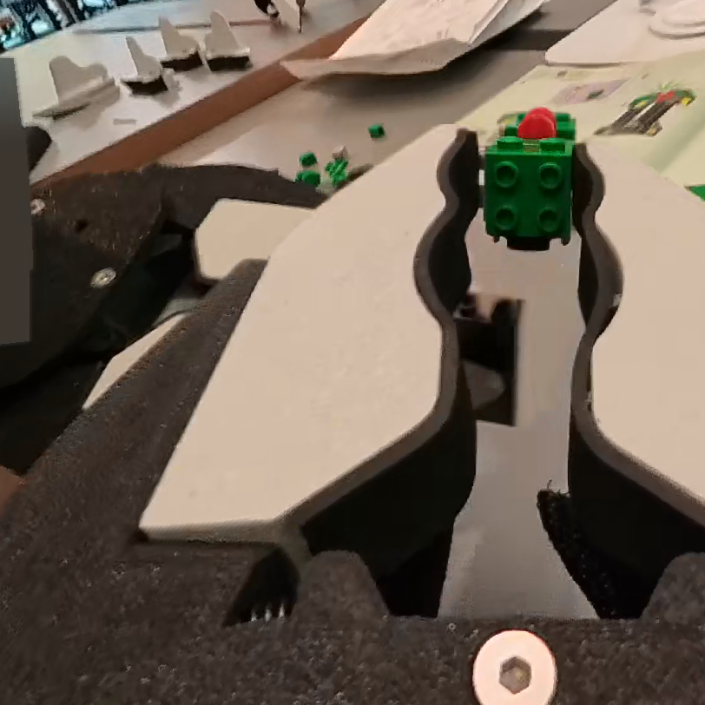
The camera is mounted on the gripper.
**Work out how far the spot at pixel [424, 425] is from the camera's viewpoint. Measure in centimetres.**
7.5

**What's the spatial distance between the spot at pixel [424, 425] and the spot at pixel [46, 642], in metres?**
0.034

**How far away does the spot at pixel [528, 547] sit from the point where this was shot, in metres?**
0.220

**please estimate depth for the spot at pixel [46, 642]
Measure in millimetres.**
68

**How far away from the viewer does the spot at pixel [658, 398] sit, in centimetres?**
7.2

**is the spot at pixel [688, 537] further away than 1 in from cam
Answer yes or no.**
yes

